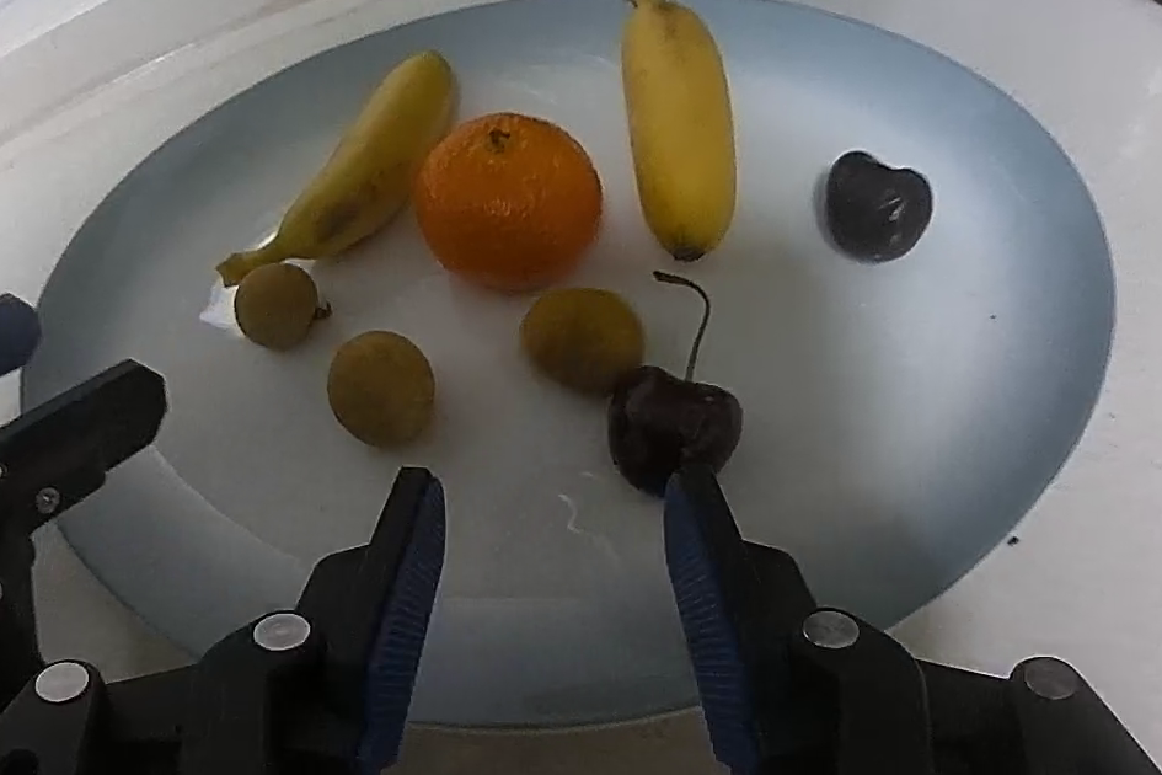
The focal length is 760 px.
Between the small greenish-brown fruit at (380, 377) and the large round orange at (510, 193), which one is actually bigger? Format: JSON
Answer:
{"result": "large round orange"}
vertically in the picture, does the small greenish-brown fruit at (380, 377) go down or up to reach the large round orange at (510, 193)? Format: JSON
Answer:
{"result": "up"}
